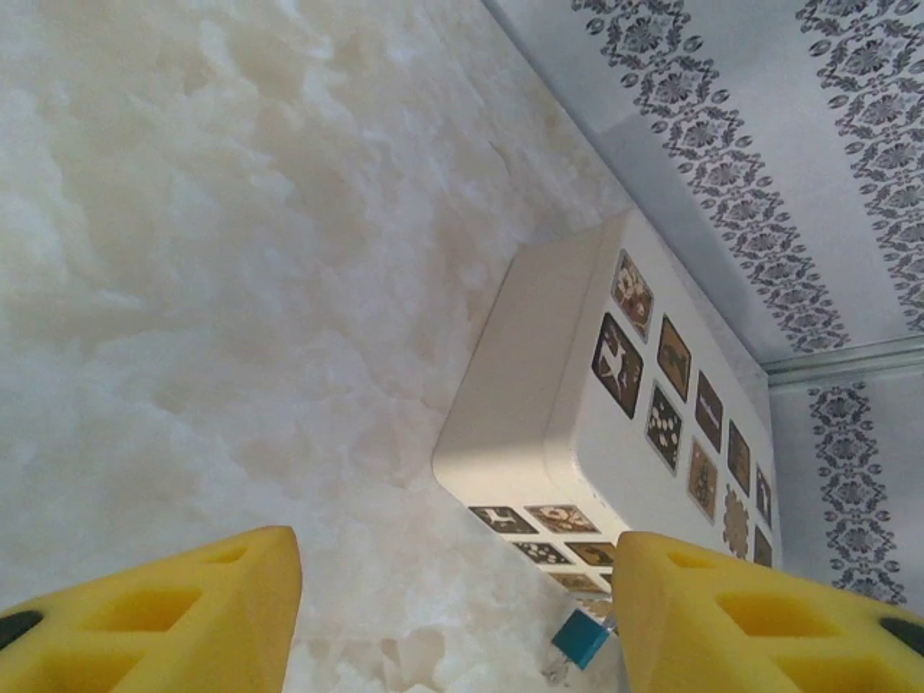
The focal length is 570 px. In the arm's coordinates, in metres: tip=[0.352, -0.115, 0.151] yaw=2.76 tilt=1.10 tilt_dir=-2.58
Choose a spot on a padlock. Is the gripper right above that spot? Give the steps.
Padlock: pixel (583, 637)
Spot straight below the gripper: (129, 556)
Gap right in the image ≈ 0.234 m
Gap up in the image ≈ -0.040 m
Image right, in the arm's axes = (cos(yaw), sin(yaw)) = (cos(2.76), sin(2.76)) = (-0.928, 0.372)
Image up, in the arm's axes = (-sin(yaw), cos(yaw)) = (-0.372, -0.928)
Move = gap right × image right + gap up × image up = 0.234 × (-0.928, 0.372) + (-0.040) × (-0.372, -0.928) = (-0.202, 0.124) m
Target = tip + move = (0.352, -0.115) + (-0.202, 0.124) = (0.150, 0.009) m
Distance to move = √((-0.202)² + 0.124²) = 0.237 m
Lined up (within 0.02 m)? 0.237 ≥ 0.02, so no
